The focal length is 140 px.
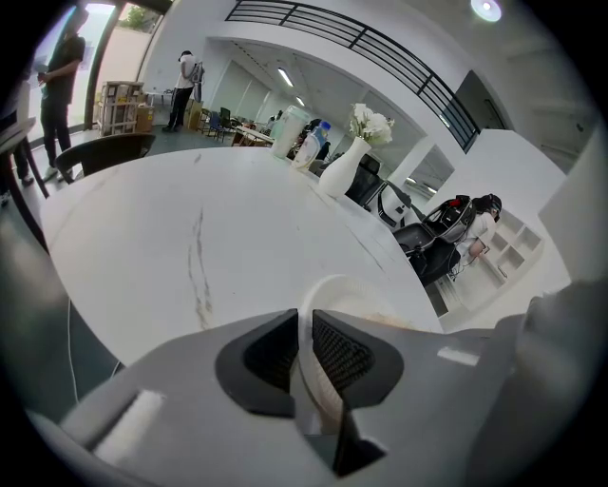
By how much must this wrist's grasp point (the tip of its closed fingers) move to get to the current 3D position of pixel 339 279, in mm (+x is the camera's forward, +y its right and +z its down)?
(49, 33, -10)

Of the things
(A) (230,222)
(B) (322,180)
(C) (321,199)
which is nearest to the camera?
(A) (230,222)

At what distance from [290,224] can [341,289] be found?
4.61 inches

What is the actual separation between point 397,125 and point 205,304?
4.181 meters

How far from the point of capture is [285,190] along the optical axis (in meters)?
0.298

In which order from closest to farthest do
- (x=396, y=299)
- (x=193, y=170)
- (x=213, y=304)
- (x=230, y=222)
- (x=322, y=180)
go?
1. (x=213, y=304)
2. (x=230, y=222)
3. (x=193, y=170)
4. (x=396, y=299)
5. (x=322, y=180)

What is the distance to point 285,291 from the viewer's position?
13.1 centimetres

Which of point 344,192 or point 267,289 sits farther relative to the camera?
point 344,192

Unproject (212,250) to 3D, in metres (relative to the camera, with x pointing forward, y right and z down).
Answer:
(0.118, -0.083, 0.009)

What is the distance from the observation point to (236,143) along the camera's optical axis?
2.847 meters

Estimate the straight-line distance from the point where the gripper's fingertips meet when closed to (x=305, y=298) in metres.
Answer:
0.030

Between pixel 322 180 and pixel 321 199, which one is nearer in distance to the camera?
pixel 321 199

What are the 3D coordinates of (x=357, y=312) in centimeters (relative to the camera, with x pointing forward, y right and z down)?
(15.2, 6.3, 8.3)

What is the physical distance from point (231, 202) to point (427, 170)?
532.1 centimetres

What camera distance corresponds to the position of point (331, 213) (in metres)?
0.349

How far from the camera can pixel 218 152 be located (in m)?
0.267

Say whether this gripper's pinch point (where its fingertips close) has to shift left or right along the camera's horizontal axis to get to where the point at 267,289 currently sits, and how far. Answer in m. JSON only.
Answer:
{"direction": "left", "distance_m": 0.040}

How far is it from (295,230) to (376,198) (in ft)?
7.492

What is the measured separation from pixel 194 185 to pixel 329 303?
0.742 ft

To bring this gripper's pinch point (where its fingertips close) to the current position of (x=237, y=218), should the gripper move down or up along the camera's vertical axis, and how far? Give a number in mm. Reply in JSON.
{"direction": "up", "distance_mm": 81}

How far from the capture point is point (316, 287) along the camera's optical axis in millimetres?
145

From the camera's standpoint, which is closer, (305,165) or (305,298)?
(305,298)

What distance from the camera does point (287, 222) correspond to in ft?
0.707

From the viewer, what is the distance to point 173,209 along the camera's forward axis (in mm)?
119

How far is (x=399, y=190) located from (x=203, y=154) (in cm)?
238.3

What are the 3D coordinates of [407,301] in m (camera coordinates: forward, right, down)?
(0.246, 0.214, 0.124)

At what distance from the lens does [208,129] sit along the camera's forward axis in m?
2.887
